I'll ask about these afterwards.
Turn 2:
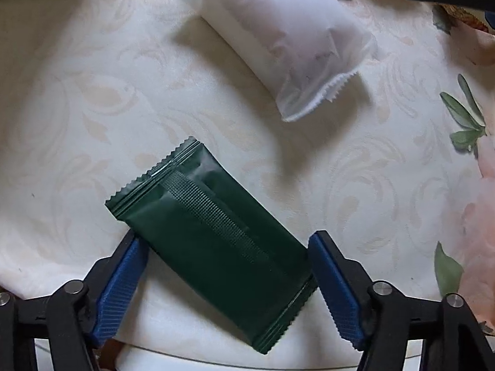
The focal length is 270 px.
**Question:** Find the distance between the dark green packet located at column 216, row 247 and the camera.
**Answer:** 11.1 cm.

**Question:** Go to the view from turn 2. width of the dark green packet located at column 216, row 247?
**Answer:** I'd put it at 4.7 cm.

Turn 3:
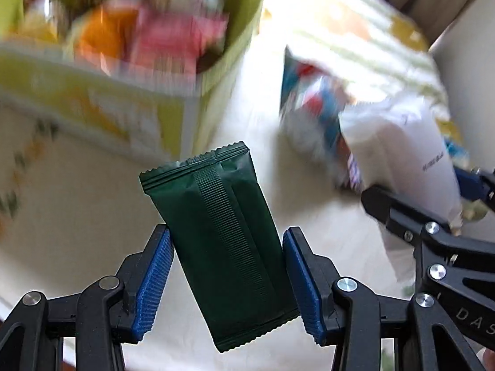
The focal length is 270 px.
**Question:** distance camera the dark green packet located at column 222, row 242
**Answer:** Somewhere near 10.9 cm.

